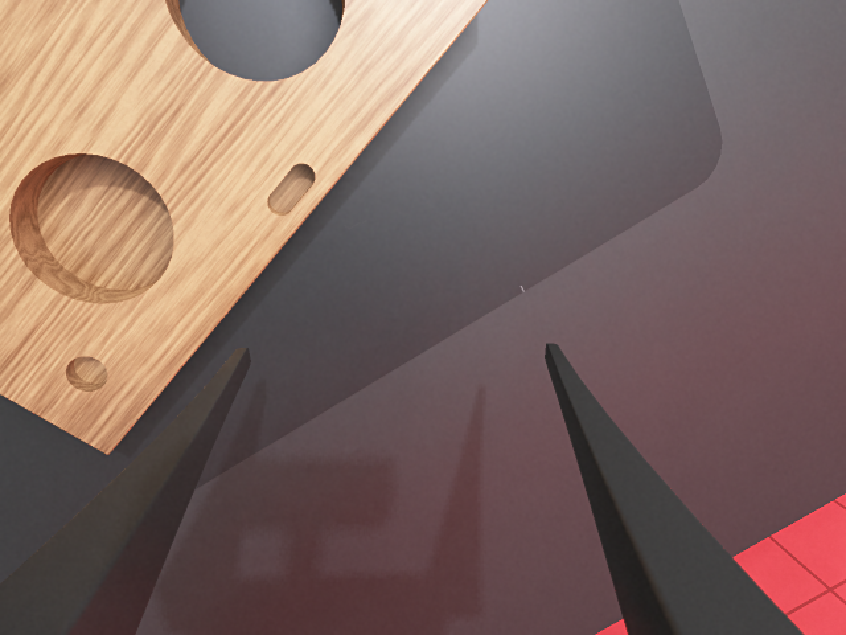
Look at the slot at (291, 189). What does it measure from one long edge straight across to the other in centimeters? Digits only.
0.9
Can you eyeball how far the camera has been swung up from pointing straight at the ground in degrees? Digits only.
20
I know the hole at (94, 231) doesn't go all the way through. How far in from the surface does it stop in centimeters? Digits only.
1.9
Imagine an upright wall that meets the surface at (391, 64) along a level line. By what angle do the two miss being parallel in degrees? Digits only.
90
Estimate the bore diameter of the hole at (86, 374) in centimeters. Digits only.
1.3
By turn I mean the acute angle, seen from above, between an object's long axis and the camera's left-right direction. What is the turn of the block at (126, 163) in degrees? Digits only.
48
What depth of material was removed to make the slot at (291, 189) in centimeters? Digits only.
0.9
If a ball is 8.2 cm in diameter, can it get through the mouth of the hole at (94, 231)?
no
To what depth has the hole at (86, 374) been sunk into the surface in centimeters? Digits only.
0.7
